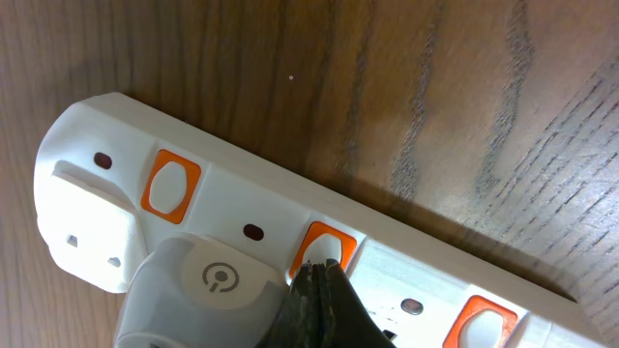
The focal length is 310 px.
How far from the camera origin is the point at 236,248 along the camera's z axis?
0.104 metres

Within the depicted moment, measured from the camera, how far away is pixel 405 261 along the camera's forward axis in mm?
99

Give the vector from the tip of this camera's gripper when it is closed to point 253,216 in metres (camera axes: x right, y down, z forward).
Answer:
(-0.017, -0.021, 0.007)

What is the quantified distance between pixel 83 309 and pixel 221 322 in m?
0.185

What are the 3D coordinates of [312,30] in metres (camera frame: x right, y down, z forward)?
(0.002, -0.043, 0.094)

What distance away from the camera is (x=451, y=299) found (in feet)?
0.331

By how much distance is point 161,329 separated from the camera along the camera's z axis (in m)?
0.075

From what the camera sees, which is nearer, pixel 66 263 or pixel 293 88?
pixel 293 88

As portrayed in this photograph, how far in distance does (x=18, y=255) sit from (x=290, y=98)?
0.207 meters

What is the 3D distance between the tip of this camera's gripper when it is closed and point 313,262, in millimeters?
10

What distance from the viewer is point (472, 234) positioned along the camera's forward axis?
0.361 feet

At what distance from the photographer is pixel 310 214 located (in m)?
0.100

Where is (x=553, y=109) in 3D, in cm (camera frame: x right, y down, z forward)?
(6.9, -1.8, 8.7)

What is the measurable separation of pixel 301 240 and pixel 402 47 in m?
0.066

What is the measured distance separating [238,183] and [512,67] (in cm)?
8.6

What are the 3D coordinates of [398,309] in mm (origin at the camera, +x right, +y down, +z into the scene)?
(31, 46, 105)

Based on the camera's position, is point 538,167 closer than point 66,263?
Yes

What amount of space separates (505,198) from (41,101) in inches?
7.27

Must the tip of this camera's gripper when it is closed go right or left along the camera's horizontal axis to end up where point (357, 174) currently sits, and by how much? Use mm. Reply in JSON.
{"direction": "right", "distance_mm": 18}

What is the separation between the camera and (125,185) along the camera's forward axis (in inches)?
4.11

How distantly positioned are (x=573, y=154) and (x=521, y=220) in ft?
0.084

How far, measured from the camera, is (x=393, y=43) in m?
0.090

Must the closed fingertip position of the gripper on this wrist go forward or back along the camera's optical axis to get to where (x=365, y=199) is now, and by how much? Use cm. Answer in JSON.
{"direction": "forward", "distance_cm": 2.0}

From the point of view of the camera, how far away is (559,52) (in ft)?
0.265

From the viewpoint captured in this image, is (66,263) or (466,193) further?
(66,263)
